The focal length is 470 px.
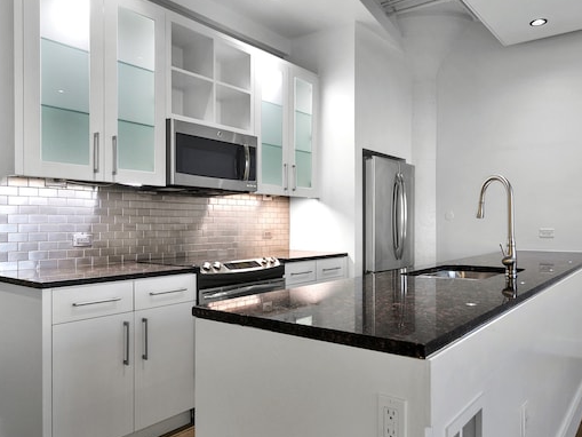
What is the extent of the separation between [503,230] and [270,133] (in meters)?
2.51

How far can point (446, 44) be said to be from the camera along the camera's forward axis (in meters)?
4.82

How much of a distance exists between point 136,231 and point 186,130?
2.51 feet

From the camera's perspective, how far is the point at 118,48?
9.16 feet

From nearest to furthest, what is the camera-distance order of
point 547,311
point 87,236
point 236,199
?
1. point 547,311
2. point 87,236
3. point 236,199

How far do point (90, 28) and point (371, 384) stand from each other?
8.05 ft

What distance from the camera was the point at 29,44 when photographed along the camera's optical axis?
2.40 m

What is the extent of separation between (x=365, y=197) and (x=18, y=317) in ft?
9.38

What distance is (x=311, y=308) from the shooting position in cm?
144

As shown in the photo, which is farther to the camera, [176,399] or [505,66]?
[505,66]

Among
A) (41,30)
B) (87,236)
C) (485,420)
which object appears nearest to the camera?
(485,420)

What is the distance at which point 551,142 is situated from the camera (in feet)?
14.2

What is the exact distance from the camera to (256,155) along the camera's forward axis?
370 centimetres

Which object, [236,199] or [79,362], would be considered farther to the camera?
[236,199]

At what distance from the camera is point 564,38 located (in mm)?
4225

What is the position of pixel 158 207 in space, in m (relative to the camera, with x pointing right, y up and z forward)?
(-0.94, 0.08, 3.43)

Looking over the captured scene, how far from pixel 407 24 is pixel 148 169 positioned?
3.19 m

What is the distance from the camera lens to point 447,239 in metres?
4.94

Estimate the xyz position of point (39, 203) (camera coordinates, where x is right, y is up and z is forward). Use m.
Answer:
(-1.42, 0.09, 2.76)

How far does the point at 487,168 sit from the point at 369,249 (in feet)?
5.06

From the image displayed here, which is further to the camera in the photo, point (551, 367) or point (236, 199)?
point (236, 199)

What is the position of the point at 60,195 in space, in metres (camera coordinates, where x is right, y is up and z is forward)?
(-1.35, 0.14, 2.85)

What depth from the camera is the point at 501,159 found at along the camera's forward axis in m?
4.61
